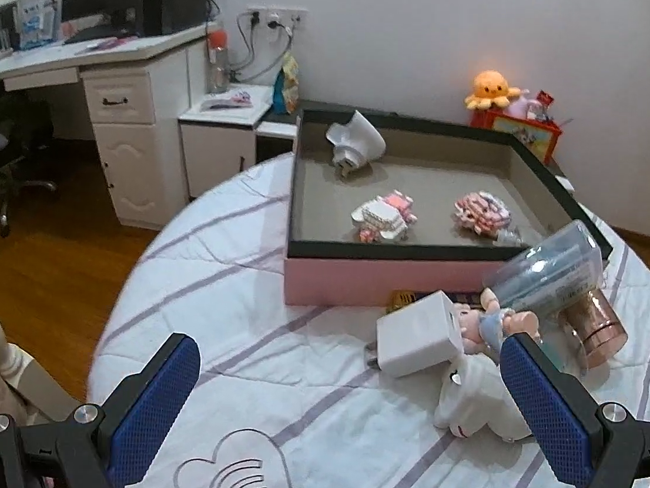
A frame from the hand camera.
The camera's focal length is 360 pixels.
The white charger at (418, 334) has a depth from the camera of 0.209 m.
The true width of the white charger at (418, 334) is 0.053 m.
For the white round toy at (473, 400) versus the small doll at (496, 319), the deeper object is the small doll.
